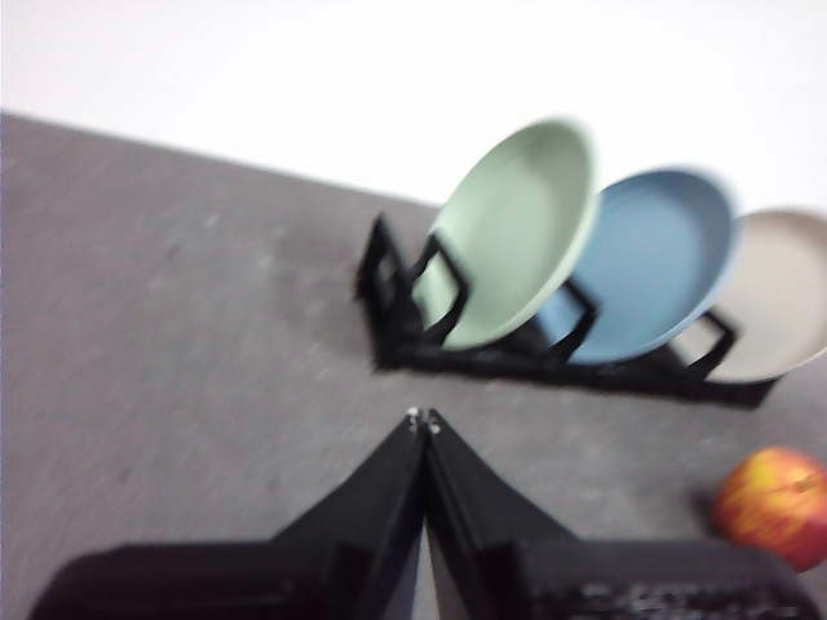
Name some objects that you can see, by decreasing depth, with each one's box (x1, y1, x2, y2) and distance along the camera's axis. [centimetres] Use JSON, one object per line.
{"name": "beige plate", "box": [672, 209, 827, 382], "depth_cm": 58.6}
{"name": "blue plate", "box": [538, 170, 737, 364], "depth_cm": 52.8}
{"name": "black dish rack", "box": [355, 214, 778, 408], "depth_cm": 50.4}
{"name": "green plate", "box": [414, 120, 597, 349], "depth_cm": 49.9}
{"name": "red apple", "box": [715, 447, 827, 571], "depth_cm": 35.8}

